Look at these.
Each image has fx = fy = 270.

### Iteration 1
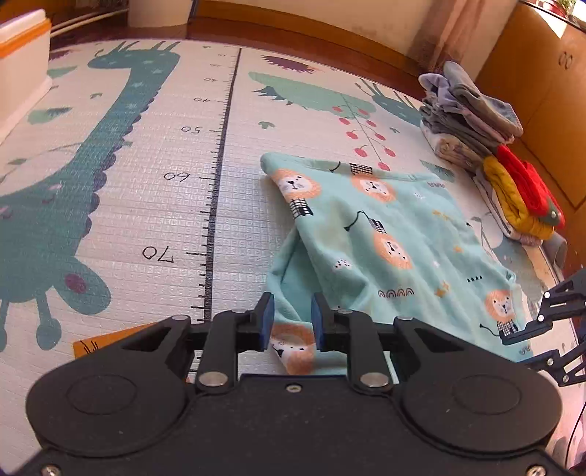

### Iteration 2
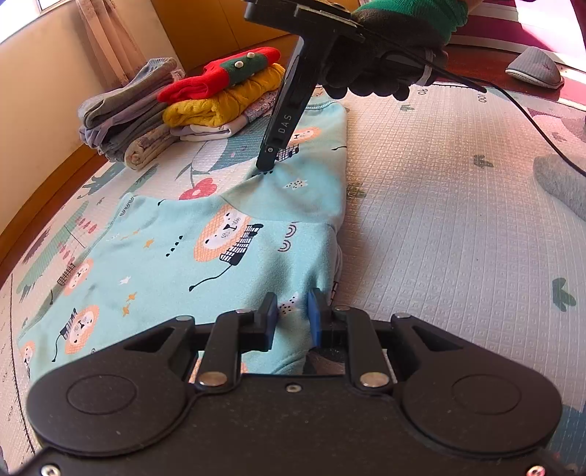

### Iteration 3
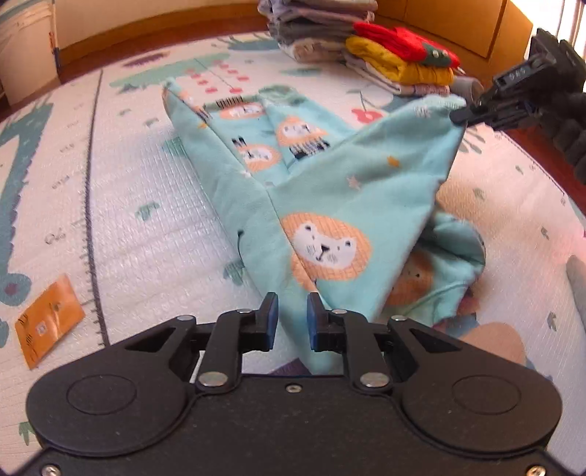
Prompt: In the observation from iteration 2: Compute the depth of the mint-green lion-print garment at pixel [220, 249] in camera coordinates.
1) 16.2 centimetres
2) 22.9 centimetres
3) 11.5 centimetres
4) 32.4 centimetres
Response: 2

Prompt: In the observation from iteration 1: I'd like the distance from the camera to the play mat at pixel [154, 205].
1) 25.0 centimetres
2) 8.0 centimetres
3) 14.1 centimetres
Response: 1

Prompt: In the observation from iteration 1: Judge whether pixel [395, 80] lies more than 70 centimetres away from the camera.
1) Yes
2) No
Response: 1

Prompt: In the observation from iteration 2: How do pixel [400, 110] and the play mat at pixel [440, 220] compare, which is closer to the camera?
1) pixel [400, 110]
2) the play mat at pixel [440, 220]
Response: 2

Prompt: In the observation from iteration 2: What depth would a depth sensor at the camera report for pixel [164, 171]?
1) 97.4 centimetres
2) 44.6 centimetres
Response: 2

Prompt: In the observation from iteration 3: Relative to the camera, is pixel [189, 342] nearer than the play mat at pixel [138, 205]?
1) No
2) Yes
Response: 2

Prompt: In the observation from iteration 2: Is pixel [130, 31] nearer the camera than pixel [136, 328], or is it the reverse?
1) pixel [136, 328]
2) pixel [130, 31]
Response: 1

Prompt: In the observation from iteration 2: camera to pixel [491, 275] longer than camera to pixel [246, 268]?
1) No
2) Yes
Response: 1

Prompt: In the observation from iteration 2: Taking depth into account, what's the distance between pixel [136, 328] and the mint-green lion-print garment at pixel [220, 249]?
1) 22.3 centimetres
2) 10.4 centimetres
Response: 2

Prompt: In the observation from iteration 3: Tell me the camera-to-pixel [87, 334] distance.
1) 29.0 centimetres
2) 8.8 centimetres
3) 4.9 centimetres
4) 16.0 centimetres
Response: 4

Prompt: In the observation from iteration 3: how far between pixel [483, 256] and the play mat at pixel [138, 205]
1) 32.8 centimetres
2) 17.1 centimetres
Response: 1

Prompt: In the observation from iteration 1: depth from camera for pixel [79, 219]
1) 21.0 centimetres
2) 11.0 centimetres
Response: 1

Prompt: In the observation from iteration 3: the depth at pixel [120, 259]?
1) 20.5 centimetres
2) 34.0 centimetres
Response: 1

